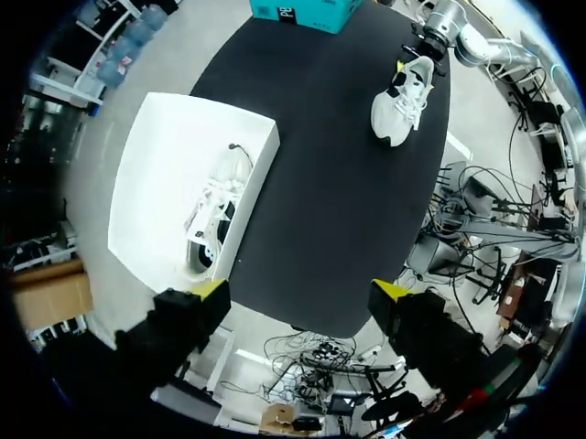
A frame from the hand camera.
**Depth to the surface at <252, 66>, please. (in mm)**
385 mm

**From this vantage point, how far off is the surface at <282, 158>? (in mm)**
412 mm

**Depth to the surface at <439, 186>, please. (in mm)**
1051 mm

**How far into the scene is the surface at <252, 316>, counting from the camera? (in mm)**
1288 mm

**how about the surface at <349, 291>, is it farther than 600 mm from the camera**
no

**If I'm looking through this camera, how far away is the surface at <276, 322>? (in mm)**
1291 mm

**How far is the surface at <288, 347> from me, looking through this camera? (in mm)**
1313 mm

